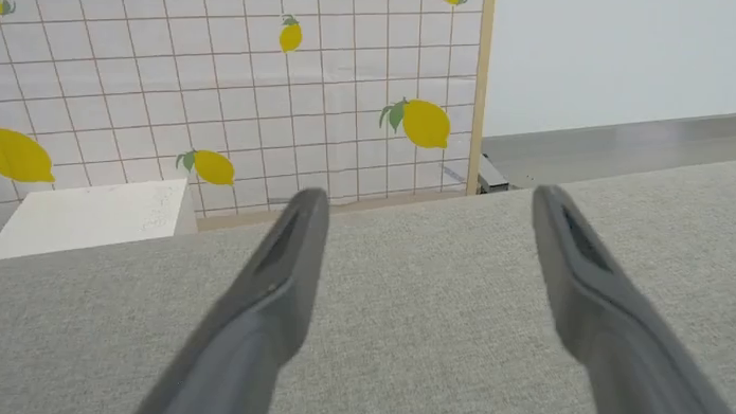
[request] ok so the spot at pixel x=533, y=377 and the spot at pixel x=573, y=28, which one is further away from the camera in this shot
[reply] spot at pixel x=573, y=28
[request] I need to know if the spot at pixel x=512, y=142 is closer than 800 mm to the camera. (Y/N)
[reply] N
[request] Tell me how far into the scene the spot at pixel x=570, y=55 sits, measured from the camera. (in mm) No need to be exact. Number only.
[reply] 1015
